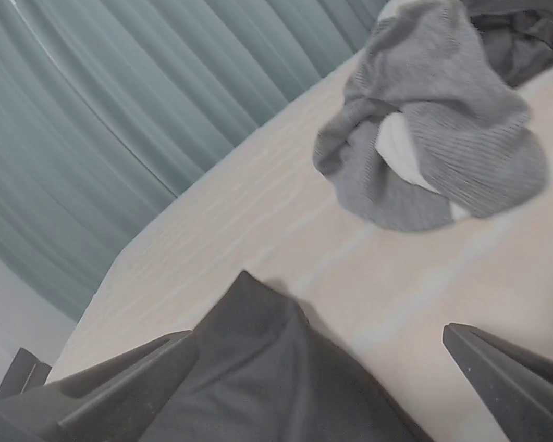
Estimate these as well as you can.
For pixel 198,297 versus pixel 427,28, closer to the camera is pixel 427,28.
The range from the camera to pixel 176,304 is 35.9 cm.
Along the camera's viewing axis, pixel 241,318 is 18.0 cm out.
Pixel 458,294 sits 11.8 cm from the camera.
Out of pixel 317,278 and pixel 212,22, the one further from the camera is pixel 212,22.
